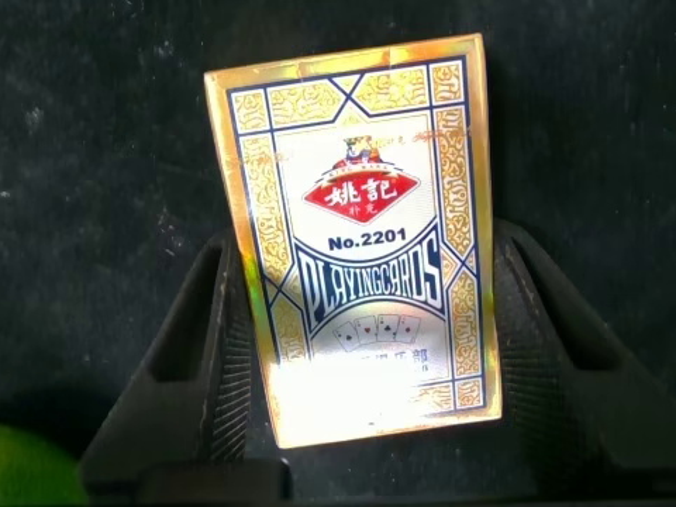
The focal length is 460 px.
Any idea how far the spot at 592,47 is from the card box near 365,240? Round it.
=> 8 centimeters
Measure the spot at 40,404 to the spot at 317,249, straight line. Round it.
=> 10 centimeters
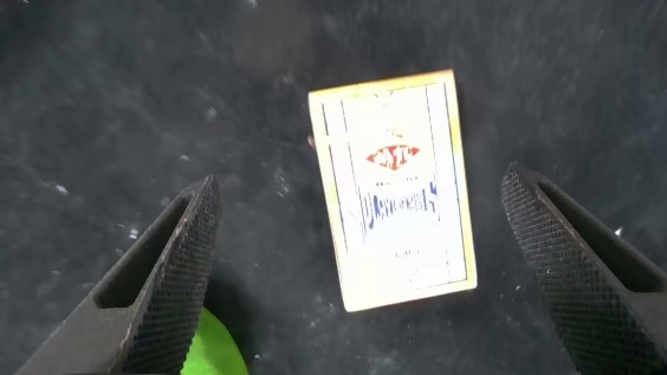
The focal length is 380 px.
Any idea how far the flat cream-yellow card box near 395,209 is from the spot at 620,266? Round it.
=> 9 centimeters
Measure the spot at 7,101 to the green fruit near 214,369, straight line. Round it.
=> 14 centimeters
